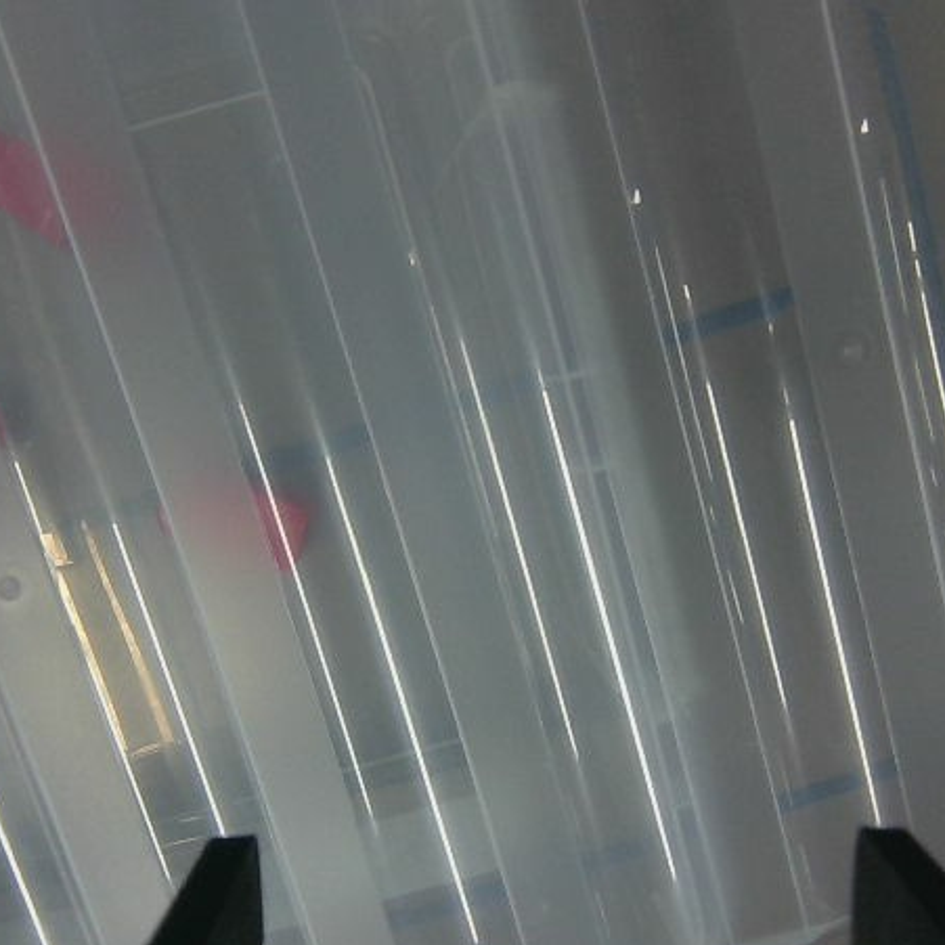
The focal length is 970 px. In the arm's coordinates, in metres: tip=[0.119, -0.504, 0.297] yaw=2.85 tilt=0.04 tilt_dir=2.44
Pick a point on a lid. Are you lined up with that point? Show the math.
Lid: pixel (539, 526)
Where the gripper would land: (485, 558)
Error right in the picture ~ 0.026 m
Error up in the picture ~ 0.014 m
Picture right, in the arm's axes = (cos(yaw), sin(yaw)) = (cos(2.85), sin(2.85)) = (-0.958, 0.287)
Picture up, in the arm's axes = (-sin(yaw), cos(yaw)) = (-0.287, -0.958)
Move = error right * picture right + error up * picture up = 0.026 * (-0.958, 0.287) + 0.014 * (-0.287, -0.958) = (-0.029, -0.006) m
Goal = tip + move = (0.119, -0.504) + (-0.029, -0.006) = (0.090, -0.510) m
Distance to move = sqrt((-0.029)**2 + (-0.006)**2) = 0.030 m
Lined up (within 0.02 m)? 0.030 >= 0.02, so no
